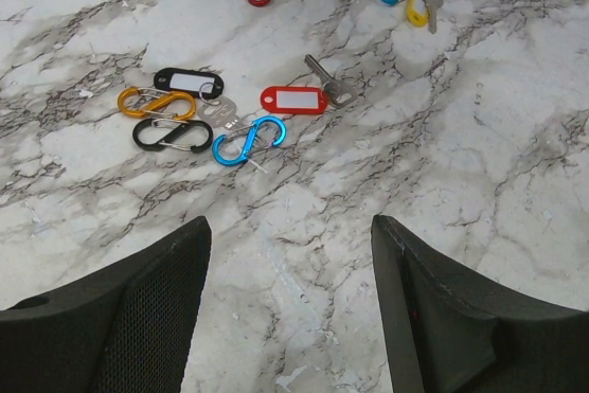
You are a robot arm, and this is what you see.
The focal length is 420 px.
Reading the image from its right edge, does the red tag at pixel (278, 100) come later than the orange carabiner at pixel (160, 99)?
no
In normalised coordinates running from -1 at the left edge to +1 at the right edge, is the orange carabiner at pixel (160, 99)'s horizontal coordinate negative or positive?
negative
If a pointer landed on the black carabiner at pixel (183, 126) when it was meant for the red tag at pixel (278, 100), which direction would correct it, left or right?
right
